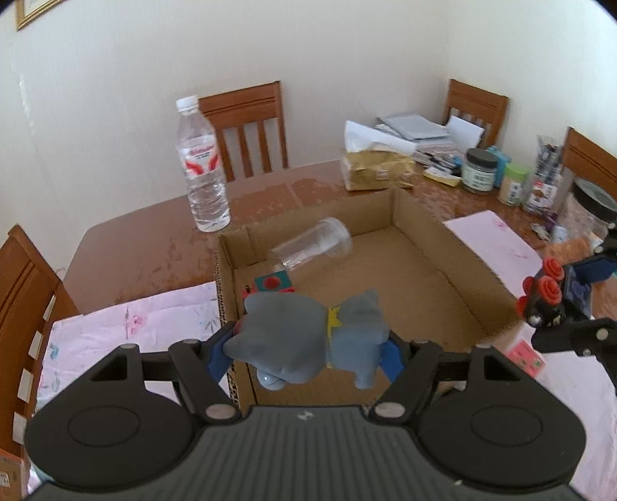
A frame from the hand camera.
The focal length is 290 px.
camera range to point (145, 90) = 0.860 m
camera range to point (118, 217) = 0.537 m
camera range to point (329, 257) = 0.365 m
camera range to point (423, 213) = 0.325 m
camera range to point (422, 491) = 0.034 m
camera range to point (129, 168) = 1.022 m
